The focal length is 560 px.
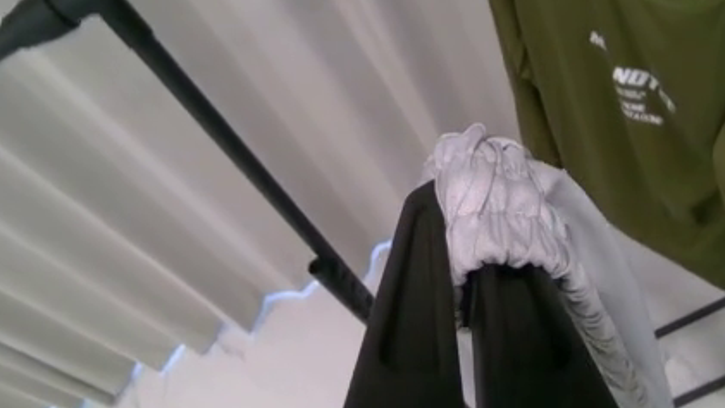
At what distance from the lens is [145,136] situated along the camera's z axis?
125.8cm

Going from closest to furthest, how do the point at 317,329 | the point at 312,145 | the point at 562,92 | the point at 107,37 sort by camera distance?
the point at 562,92
the point at 107,37
the point at 312,145
the point at 317,329

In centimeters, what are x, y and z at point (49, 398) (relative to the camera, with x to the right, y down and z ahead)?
(-96.0, 60.0, 178.0)

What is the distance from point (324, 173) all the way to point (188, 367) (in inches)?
30.73

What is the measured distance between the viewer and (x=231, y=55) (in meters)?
1.19

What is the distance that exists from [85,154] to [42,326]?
0.60 metres

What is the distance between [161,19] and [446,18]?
0.57 m

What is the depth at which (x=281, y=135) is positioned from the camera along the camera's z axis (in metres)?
1.34

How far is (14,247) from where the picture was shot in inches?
55.07

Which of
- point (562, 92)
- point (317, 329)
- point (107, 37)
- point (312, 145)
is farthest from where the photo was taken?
point (317, 329)

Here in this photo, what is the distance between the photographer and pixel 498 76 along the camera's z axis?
132.5 centimetres

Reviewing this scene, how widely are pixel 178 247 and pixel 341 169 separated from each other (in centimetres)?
47.5

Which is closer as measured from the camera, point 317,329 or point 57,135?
point 57,135

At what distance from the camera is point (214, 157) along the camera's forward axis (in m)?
1.32

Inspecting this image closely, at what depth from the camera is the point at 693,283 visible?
1.18 m

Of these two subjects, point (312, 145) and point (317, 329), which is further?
point (317, 329)

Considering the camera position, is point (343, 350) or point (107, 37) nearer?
point (107, 37)

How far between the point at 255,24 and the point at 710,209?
891 millimetres

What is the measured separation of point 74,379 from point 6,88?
3.174 feet

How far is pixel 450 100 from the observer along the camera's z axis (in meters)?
1.34

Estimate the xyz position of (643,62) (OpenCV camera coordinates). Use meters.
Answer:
(0.275, -0.138, 0.530)

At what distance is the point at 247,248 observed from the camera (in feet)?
5.16

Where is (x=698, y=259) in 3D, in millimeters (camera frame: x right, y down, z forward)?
(445, 73, 709)
